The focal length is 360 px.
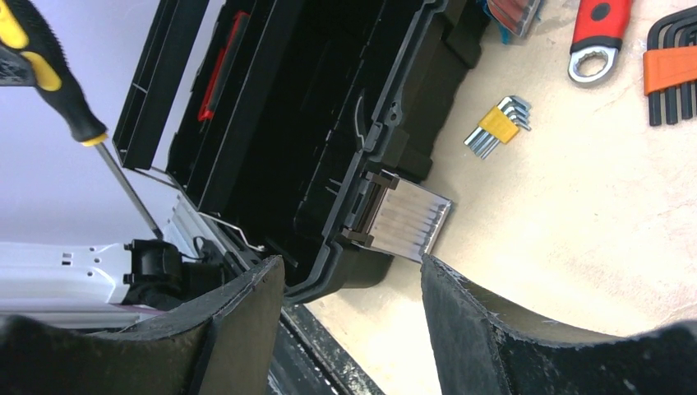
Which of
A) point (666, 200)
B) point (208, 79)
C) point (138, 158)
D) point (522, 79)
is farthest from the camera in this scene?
point (208, 79)

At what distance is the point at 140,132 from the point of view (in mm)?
389

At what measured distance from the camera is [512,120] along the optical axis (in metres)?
0.309

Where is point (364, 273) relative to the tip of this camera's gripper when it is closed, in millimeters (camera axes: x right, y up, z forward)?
(11, -41, 191)

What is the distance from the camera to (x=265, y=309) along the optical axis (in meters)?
0.112

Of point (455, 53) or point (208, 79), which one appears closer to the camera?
point (455, 53)

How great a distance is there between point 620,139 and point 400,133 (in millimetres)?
160

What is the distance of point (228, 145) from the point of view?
346 millimetres

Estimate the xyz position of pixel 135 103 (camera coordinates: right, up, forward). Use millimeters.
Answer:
(-277, 125, 446)

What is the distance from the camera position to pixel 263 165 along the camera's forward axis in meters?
0.418

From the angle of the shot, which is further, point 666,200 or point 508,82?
point 508,82

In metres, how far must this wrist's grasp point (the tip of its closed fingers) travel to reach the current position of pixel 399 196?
0.156

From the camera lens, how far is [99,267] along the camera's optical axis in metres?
0.431

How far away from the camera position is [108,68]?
61.0cm

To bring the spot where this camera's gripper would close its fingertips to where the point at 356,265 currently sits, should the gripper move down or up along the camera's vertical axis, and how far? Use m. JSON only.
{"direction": "down", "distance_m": 0.030}

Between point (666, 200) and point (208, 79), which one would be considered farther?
point (208, 79)

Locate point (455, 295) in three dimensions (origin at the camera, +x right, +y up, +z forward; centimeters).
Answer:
(2.7, -2.5, 9.6)

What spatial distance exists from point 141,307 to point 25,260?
0.446ft

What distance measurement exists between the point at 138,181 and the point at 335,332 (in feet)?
1.797

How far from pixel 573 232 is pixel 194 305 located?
269mm

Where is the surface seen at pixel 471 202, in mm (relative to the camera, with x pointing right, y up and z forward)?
(106, 0, 326)

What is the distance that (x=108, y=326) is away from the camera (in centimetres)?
64.0

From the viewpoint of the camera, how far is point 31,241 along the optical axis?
63.7cm

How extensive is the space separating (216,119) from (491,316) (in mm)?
390

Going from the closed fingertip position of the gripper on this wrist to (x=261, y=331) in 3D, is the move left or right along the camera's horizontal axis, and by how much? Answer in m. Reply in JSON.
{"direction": "left", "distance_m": 0.027}

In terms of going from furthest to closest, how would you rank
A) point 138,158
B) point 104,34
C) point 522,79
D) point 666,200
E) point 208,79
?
point 104,34
point 208,79
point 138,158
point 522,79
point 666,200

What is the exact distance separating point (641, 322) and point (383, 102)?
0.747 feet
